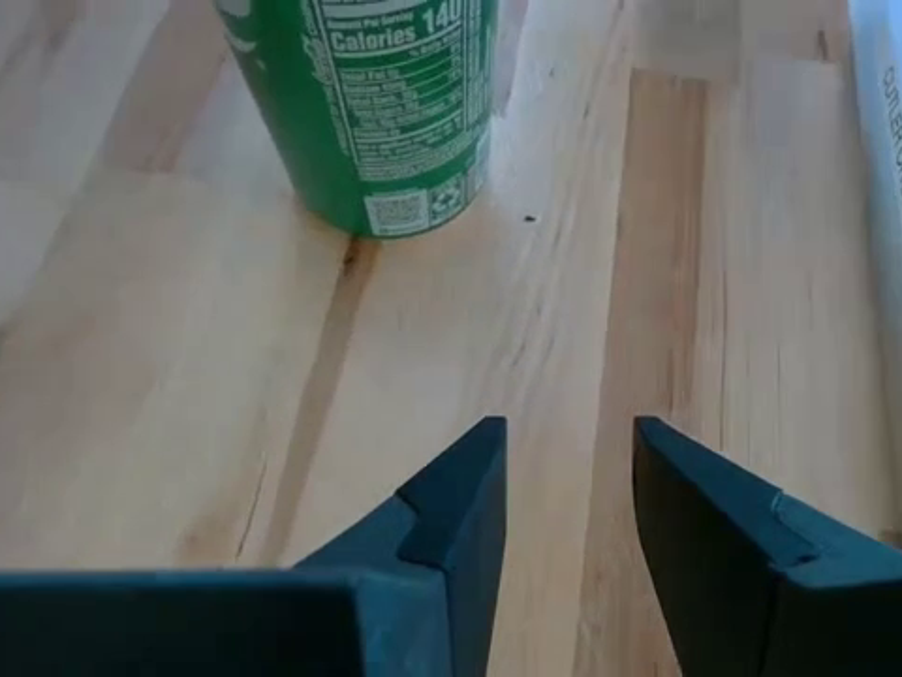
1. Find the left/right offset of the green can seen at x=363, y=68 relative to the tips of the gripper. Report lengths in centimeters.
Should be 4.2 cm to the left.
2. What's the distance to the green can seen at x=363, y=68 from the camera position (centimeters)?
That's 12.4 cm.
